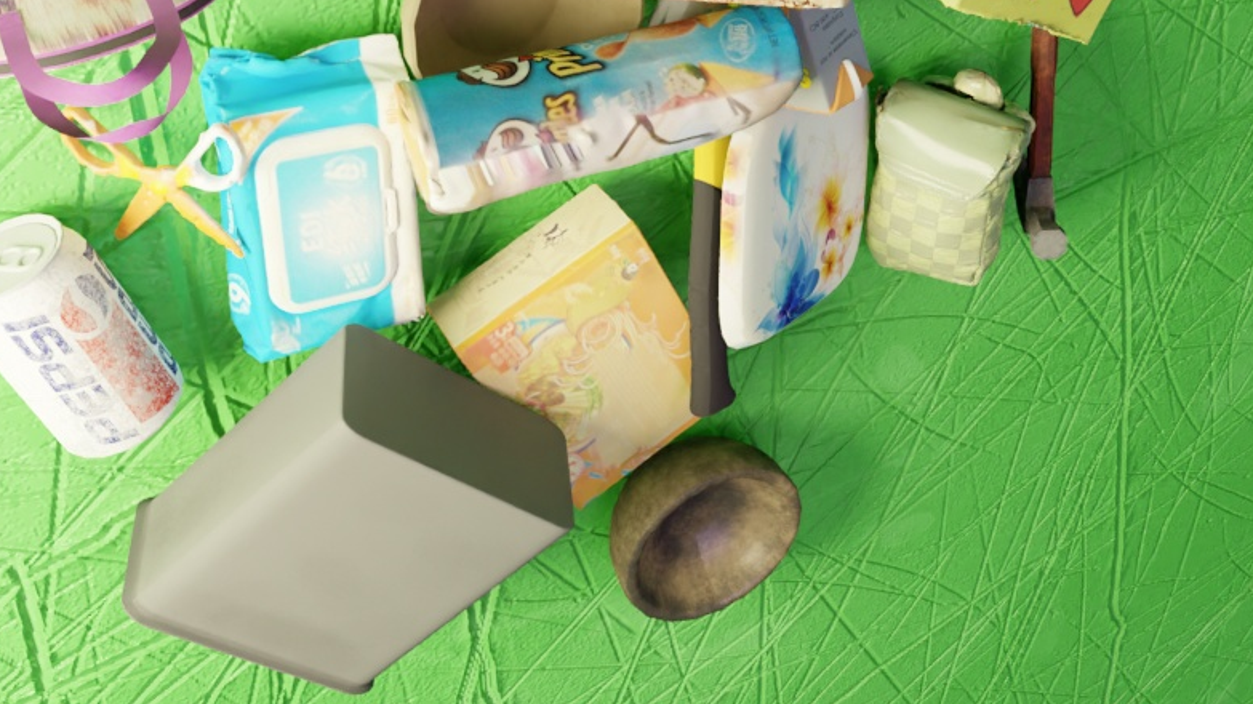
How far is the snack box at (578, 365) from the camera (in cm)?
103.2
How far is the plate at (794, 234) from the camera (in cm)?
103.9
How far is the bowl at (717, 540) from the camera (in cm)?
120.1
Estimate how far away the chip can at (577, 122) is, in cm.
84.9
